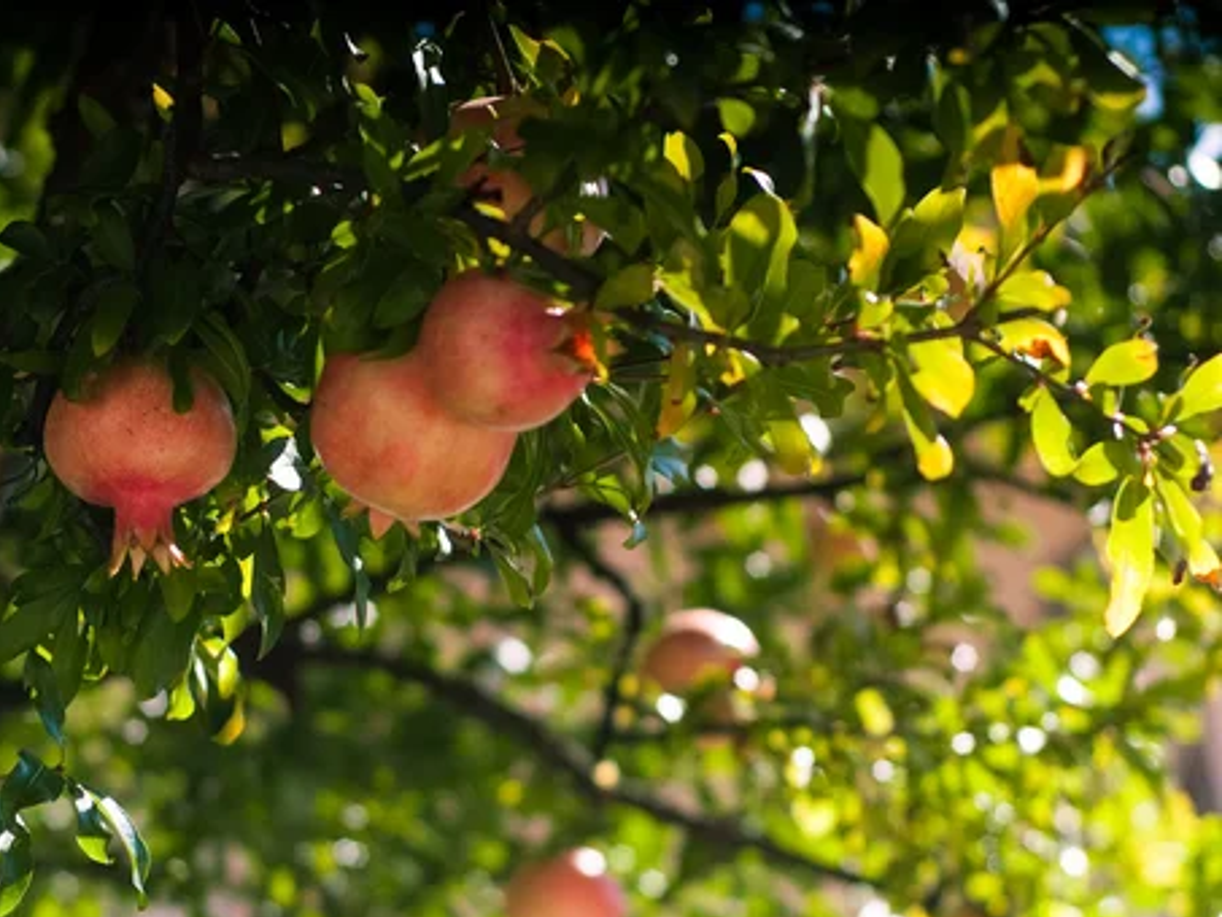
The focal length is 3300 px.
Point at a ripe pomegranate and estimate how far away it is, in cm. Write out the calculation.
Location: (141, 454)
Opposite edges: (133, 365), (141, 570)
Apparent span = √((141 - 133)² + (570 - 365)²) = 205 px
Real span ≈ 8.5 cm
Depth = focal length · real span / apparent span = 3300 · 8.5 / 205 = 136.8 cm
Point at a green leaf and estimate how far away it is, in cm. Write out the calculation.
Location: (1128, 556)
Opposite edges: (1120, 635), (1137, 481)
Apparent span = √((1137 - 1120)² + (635 - 481)²) = 155 px
Real span ≈ 6.6 cm
Depth = focal length · real span / apparent span = 3300 · 6.6 / 155 = 140.5 cm
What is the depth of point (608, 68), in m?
1.35
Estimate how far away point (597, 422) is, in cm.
148.8
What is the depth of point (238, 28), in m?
1.58
